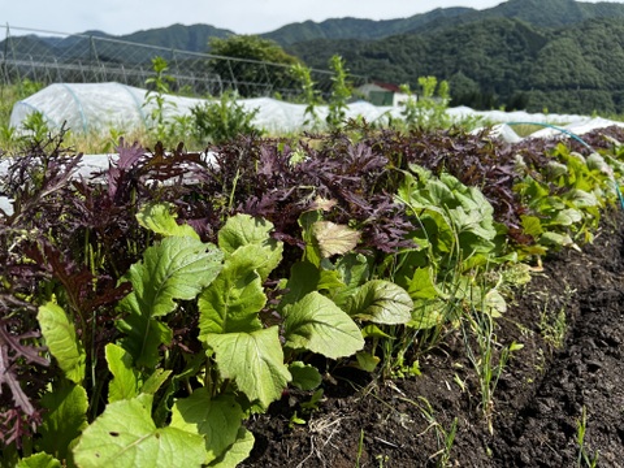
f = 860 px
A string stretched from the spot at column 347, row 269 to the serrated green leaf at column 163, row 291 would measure 0.32m.
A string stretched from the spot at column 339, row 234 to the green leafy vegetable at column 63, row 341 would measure 0.43m.
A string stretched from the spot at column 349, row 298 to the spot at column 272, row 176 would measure 0.22m.
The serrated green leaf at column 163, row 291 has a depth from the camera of 1.16m.
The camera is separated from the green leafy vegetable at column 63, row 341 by 1.11m.
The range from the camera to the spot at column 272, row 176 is 1.34m.
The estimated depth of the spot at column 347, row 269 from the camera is 1.35m.
